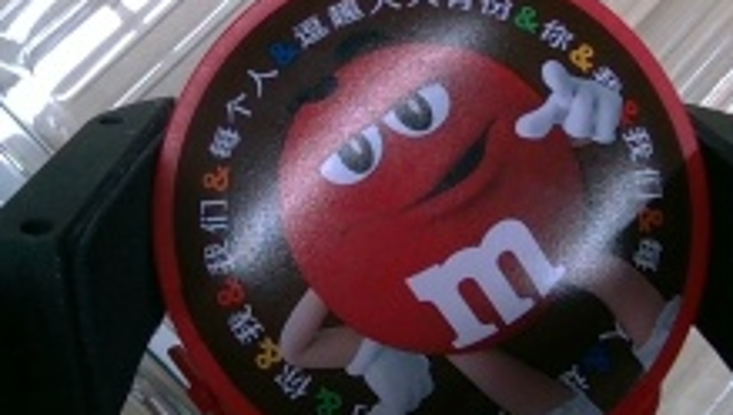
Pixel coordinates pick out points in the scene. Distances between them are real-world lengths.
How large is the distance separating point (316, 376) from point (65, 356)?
0.084 feet

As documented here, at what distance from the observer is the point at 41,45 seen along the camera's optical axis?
166 mm

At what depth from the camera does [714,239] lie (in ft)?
0.288

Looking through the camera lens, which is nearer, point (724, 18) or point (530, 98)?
point (530, 98)

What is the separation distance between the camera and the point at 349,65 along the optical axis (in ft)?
0.269

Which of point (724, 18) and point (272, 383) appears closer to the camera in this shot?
point (272, 383)

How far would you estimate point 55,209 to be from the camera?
73 millimetres

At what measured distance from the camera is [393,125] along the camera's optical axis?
0.266 ft

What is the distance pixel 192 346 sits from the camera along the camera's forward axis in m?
0.082

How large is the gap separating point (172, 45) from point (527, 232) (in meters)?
0.116

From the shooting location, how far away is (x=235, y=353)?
0.266 feet

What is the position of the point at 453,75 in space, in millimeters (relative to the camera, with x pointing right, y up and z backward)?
(10, 15, -81)

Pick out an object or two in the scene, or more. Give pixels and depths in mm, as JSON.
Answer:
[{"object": "round red candy tin", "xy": [433, 222], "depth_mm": 81}]

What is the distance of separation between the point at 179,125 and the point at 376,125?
0.023 meters

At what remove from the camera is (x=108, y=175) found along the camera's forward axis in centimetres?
7.9

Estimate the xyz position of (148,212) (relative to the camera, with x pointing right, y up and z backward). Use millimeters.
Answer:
(-25, 0, -85)

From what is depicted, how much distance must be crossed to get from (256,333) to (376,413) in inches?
0.62
